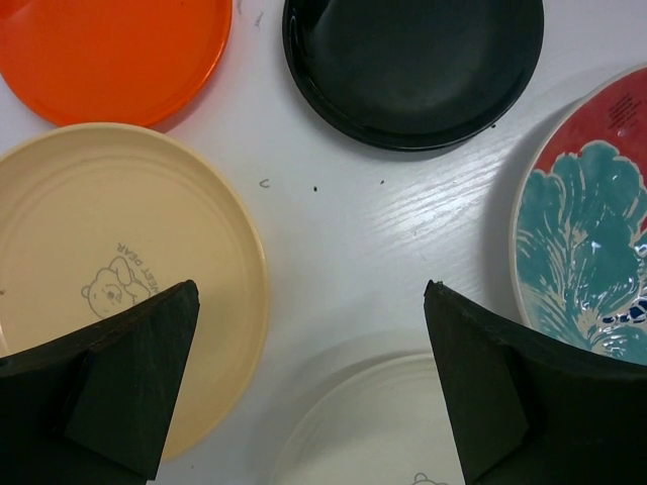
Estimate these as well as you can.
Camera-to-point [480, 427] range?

approx. 96 millimetres

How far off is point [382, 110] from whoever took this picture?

approx. 237 millimetres

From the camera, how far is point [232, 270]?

approx. 244 millimetres

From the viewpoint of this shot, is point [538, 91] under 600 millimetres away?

yes

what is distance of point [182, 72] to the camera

approx. 245 millimetres

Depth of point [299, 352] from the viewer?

approx. 241 millimetres

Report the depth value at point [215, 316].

approx. 242 millimetres

